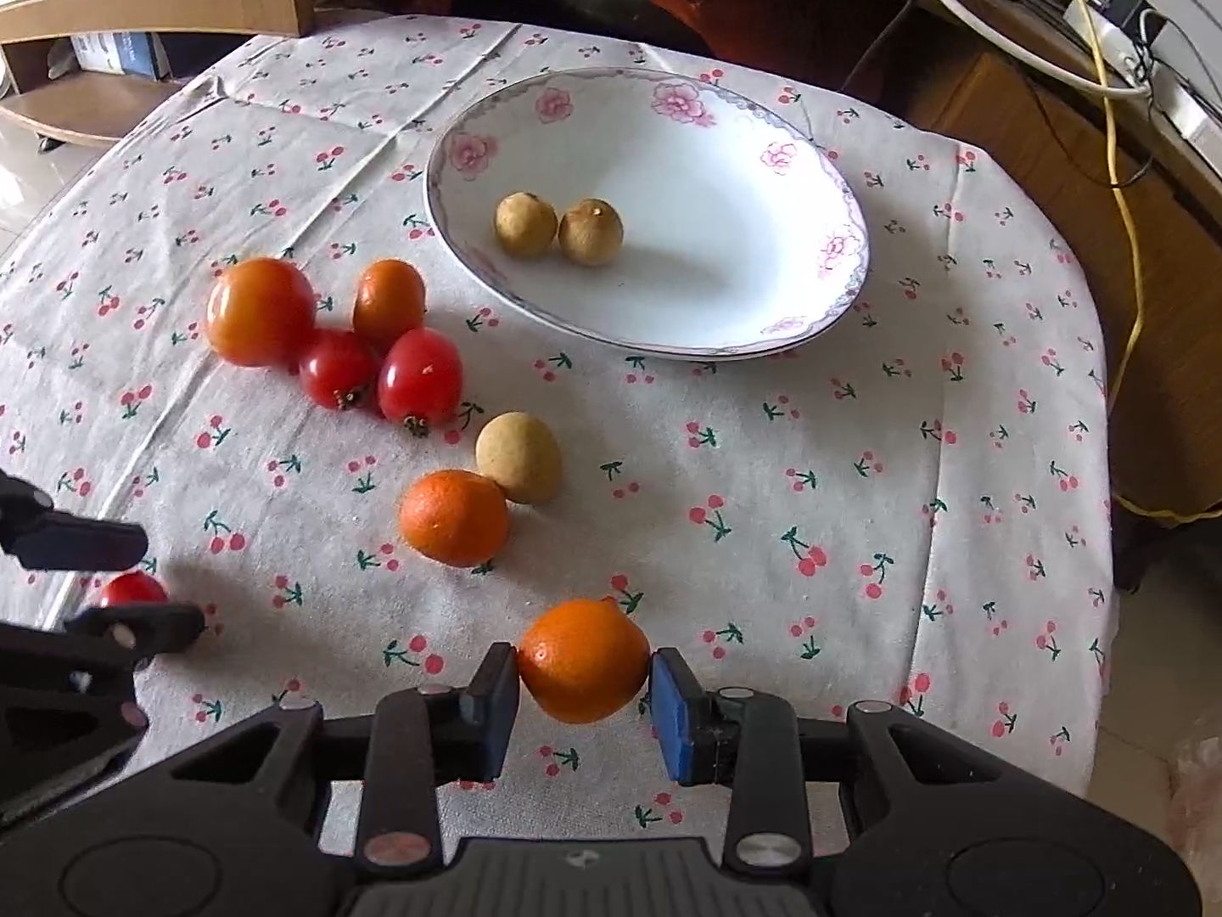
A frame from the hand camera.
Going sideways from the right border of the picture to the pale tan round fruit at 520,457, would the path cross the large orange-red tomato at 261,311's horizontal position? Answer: No.
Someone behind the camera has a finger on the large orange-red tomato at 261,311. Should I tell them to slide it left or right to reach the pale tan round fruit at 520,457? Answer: Right.
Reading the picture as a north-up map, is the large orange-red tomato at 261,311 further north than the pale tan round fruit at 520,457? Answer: Yes.
